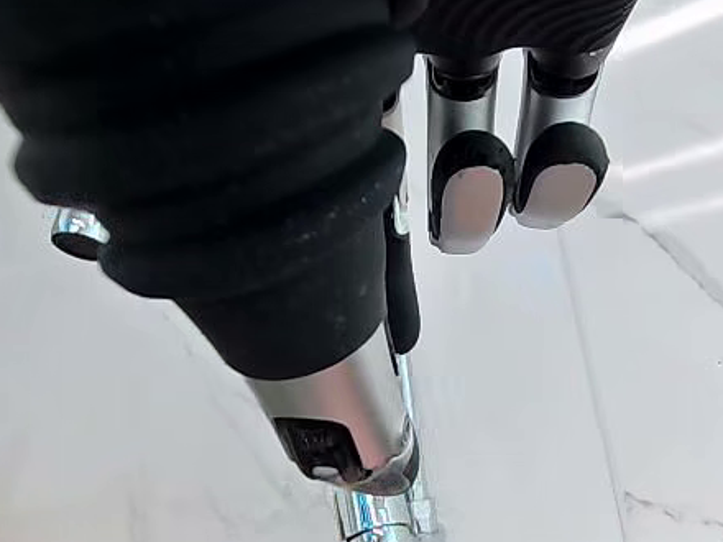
Measured from the camera, the spot at pixel <368, 268> is 6.3 cm away.
Measured from the camera, the spot at pixel <571, 324> is 40.6 cm away.
Measured from the camera, the spot at pixel <603, 156> is 12.0 cm away.
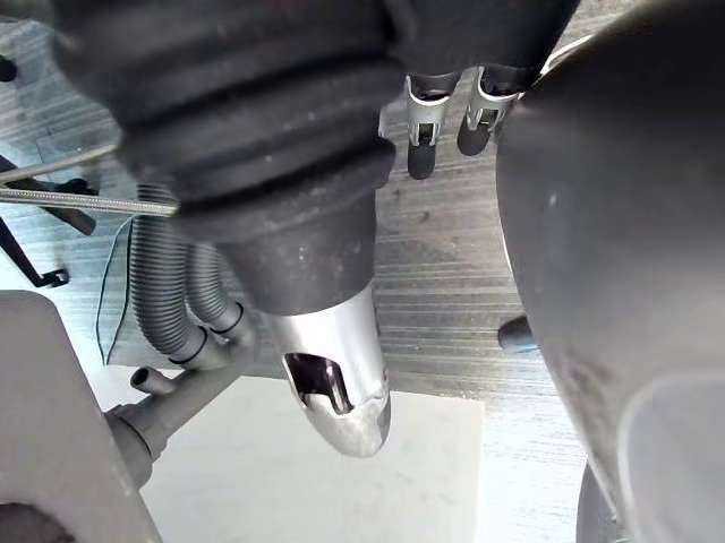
Measured from the camera, the spot at pixel <361, 327> is 7.1 cm away.
Measured from the camera, the spot at pixel <572, 126> is 7.0 cm away.
Measured from the camera, the spot at pixel <366, 445> is 8.6 cm away.
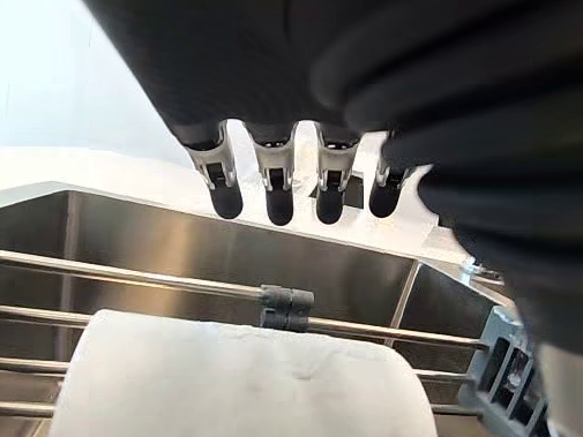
Measured from the camera, the spot at pixel <333, 145> is 14.2 cm away.
Measured from the camera, the spot at pixel <126, 315> is 10.7 cm away.
Measured from the camera, the spot at pixel <15, 313> is 15.7 cm away.
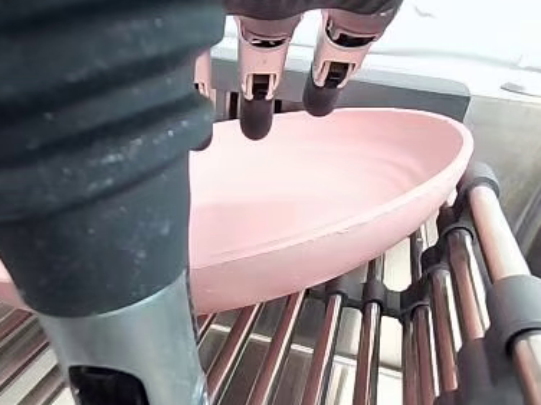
Measured from the camera, the spot at pixel <164, 6> is 4.8 cm away.
Measured from the camera, the spot at pixel <156, 200> is 5.1 cm away.
Measured from the camera, the spot at pixel <99, 226> is 4.7 cm away.
